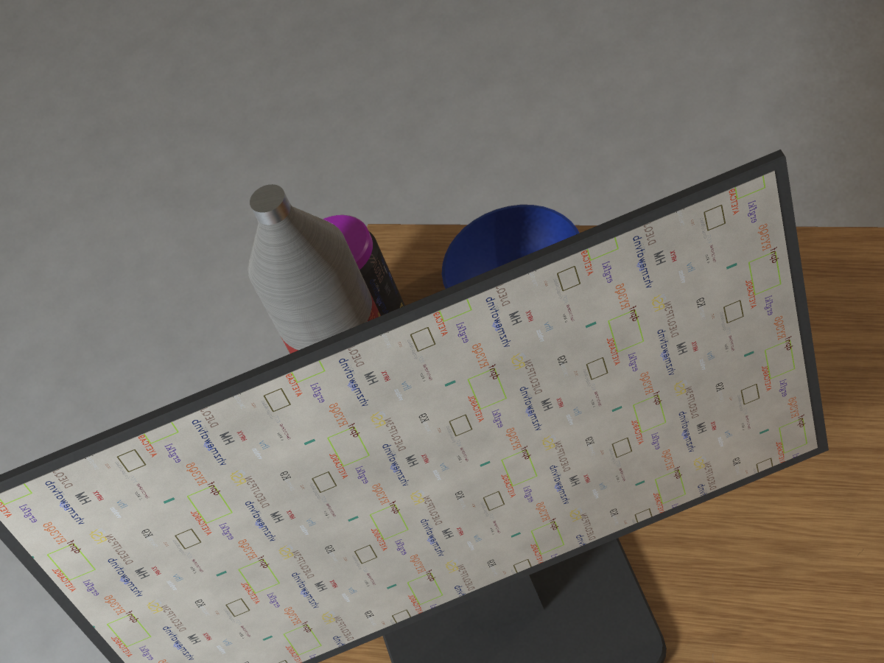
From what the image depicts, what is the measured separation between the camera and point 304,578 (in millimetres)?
1335

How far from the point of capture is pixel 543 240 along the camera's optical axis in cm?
172.4

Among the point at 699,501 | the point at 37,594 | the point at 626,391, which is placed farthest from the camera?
the point at 37,594

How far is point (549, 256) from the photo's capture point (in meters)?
1.152

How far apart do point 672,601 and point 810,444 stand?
183 mm

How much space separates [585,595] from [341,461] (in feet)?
1.118

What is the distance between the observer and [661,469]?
4.506 feet

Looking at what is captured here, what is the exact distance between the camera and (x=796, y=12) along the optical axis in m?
2.694

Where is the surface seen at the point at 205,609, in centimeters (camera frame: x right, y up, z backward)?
(-17.7, -20.9, -132.6)

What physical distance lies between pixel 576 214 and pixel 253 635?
130.7 cm

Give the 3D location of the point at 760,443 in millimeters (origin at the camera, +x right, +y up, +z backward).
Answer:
(251, -88, -1388)

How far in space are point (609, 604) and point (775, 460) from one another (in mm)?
191

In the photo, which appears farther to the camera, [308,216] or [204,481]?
[308,216]

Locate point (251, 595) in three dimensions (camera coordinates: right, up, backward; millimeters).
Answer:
(-144, -199, -1331)

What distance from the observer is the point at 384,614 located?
140.6cm

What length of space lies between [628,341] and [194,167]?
66.50 inches

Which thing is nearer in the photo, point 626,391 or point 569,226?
point 626,391

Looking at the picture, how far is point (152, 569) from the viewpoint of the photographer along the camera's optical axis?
126.9cm

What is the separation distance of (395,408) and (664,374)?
206 mm

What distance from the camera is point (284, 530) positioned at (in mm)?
1283

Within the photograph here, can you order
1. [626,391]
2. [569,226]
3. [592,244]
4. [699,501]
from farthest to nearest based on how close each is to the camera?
[569,226] > [699,501] > [626,391] > [592,244]

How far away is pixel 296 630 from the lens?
1384 mm

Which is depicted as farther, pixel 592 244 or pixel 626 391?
pixel 626 391
